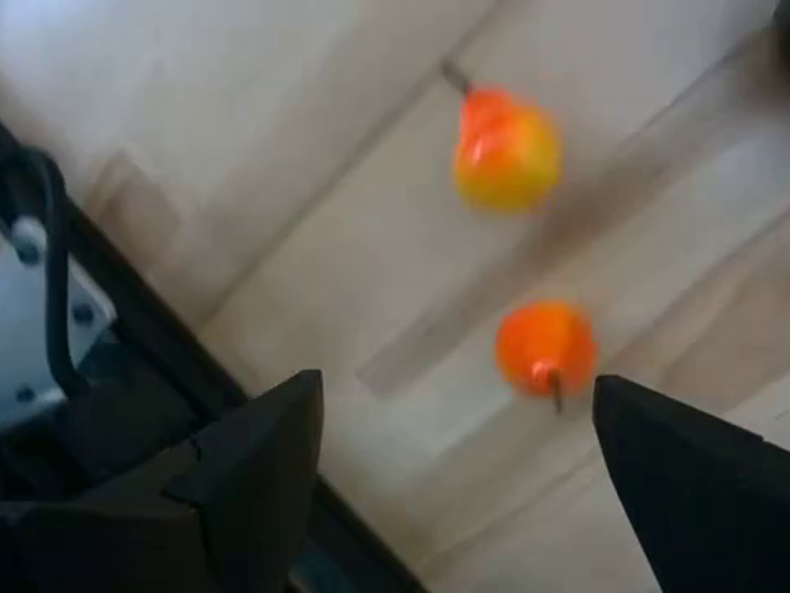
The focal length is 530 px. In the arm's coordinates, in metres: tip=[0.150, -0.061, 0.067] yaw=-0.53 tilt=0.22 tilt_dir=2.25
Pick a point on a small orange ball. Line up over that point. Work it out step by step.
Small orange ball: at (545, 350)
Spot straight below the gripper: (487, 298)
Offset right in the image ≈ 0.019 m
Offset up in the image ≈ -0.007 m
Image right, in the arm's axes = (cos(yaw), sin(yaw)) = (cos(-0.53), sin(-0.53)) = (0.863, -0.506)
Image up, in the arm's axes = (-sin(yaw), cos(yaw)) = (0.506, 0.863)
Move = offset right · image right + offset up · image up = 0.019 · (0.863, -0.506) + (-0.007) · (0.506, 0.863) = (0.013, -0.016) m
New position = tip + move = (0.150, -0.061) + (0.013, -0.016) = (0.163, -0.077) m
Length of the move = √(0.013² + (-0.016)²) = 0.021 m
Lined up before the move (within 0.02 m)? 0.021 ≥ 0.02, so no
